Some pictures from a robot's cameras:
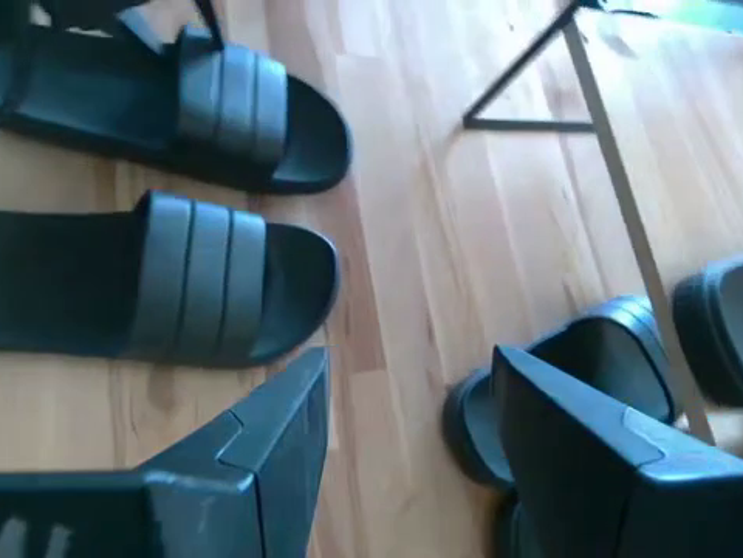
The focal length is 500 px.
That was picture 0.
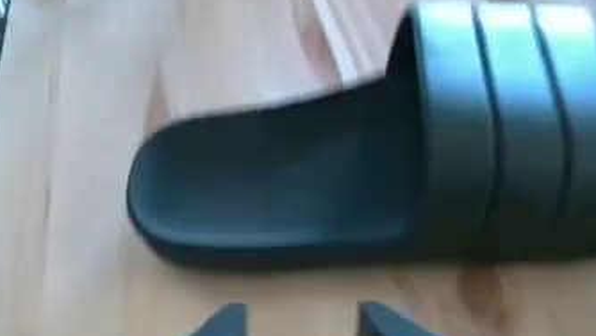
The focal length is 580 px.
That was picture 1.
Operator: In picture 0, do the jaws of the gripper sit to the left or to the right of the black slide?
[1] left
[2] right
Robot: 2
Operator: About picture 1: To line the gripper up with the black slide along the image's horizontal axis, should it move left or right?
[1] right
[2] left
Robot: 1
